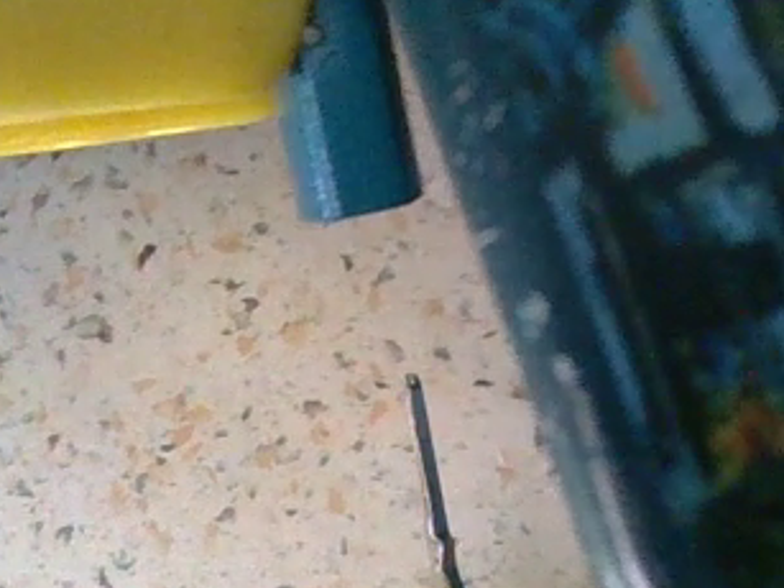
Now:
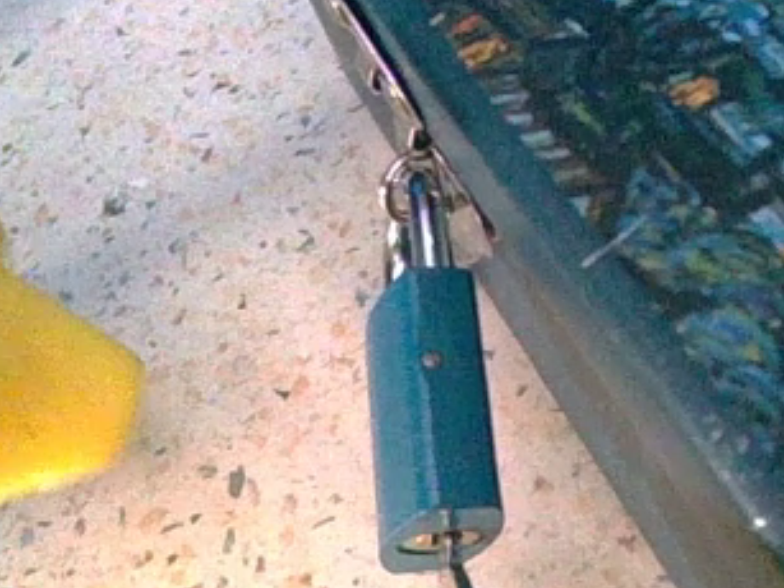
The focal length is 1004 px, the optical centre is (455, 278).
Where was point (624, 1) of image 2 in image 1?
out of view
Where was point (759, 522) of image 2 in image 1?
moved
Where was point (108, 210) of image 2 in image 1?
out of view
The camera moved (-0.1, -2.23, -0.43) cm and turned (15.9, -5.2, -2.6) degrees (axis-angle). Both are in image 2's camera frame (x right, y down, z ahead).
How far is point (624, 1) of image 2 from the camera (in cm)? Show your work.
Same point in image 1: out of view, so can't triangulate
Estimated depth ≈ 8.2 cm
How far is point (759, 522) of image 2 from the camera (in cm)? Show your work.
Same point in image 1: it moved, so can't triangulate
Estimated depth ≈ 5.8 cm
